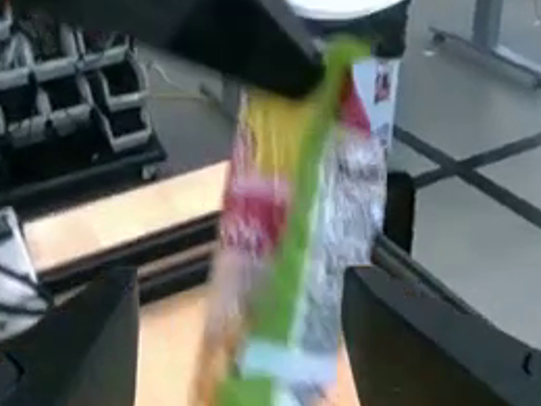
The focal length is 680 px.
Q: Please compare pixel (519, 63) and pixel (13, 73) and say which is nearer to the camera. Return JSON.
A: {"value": "pixel (13, 73)"}
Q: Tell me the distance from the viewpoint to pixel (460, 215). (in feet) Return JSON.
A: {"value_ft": 7.1}
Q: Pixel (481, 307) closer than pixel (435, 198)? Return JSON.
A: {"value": true}
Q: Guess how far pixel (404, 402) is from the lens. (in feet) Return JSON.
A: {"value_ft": 0.3}
